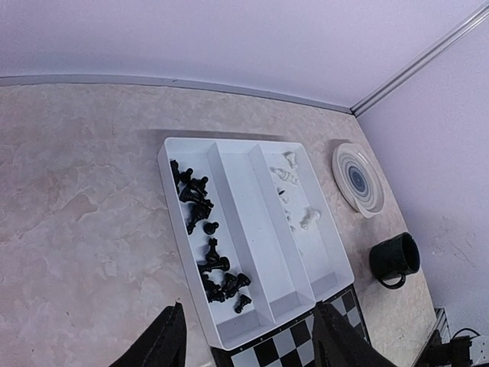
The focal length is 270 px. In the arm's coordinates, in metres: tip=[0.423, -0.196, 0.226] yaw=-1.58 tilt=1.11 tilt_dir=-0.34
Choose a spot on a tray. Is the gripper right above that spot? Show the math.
Tray: at (267, 252)
Going straight down, the gripper lands at: (140, 323)
Gap right in the image ≈ 0.170 m
Gap up in the image ≈ 0.111 m
Image right, in the arm's axes = (cos(yaw), sin(yaw)) = (cos(-1.58), sin(-1.58)) = (-0.009, -1.000)
Image up, in the arm's axes = (-sin(yaw), cos(yaw)) = (1.000, -0.009)
Move = gap right × image right + gap up × image up = 0.170 × (-0.009, -1.000) + 0.111 × (1.000, -0.009) = (0.109, -0.171) m
Goal = tip + move = (0.423, -0.196) + (0.109, -0.171) = (0.532, -0.367) m
Distance to move = √(0.109² + (-0.171)²) = 0.203 m
Lined up (within 0.02 m)? 0.203 ≥ 0.02, so no
